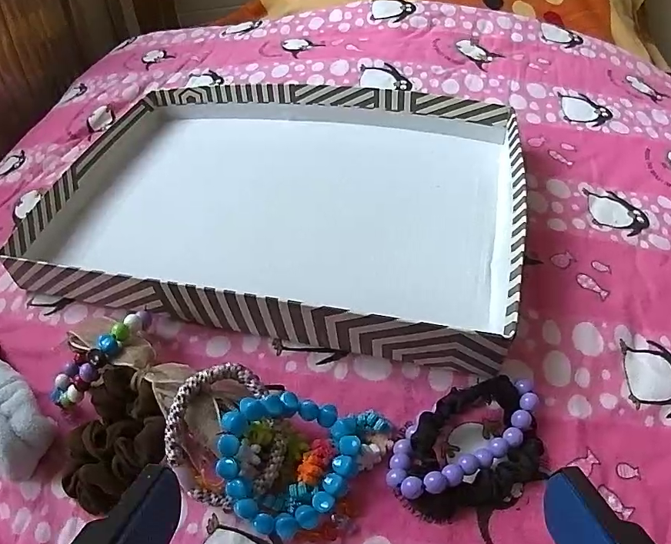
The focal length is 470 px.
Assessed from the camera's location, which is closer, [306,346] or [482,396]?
[482,396]

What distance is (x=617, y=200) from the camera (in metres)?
0.32

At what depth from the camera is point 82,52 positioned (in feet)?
2.25

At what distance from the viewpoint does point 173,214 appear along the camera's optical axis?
13.02 inches

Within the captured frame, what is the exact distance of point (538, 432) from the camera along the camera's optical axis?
0.20 meters

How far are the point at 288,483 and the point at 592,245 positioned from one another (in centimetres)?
24.5

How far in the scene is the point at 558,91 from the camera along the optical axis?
0.41 m

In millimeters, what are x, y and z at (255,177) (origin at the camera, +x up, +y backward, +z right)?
(72, -352, -60)

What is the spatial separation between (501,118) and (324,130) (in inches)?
5.72

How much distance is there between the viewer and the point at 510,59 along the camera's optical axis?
1.456 ft

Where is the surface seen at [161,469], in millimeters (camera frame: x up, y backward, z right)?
(-46, -101, -42)

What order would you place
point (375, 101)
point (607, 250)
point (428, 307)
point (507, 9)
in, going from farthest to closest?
point (507, 9), point (375, 101), point (607, 250), point (428, 307)

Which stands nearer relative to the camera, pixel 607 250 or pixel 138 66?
pixel 607 250

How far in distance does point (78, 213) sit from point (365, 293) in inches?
9.71

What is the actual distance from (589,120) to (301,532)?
1.350ft

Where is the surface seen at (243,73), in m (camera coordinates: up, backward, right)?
(0.217, -0.477, -0.099)

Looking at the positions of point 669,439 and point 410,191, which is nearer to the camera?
point 669,439

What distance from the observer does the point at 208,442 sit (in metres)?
0.18

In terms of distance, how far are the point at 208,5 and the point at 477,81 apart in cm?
66.1

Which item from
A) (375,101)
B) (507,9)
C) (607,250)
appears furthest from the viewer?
(507,9)

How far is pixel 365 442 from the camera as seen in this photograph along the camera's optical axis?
0.20 meters

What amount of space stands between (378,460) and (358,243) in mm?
140

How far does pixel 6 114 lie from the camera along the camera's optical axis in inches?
22.43
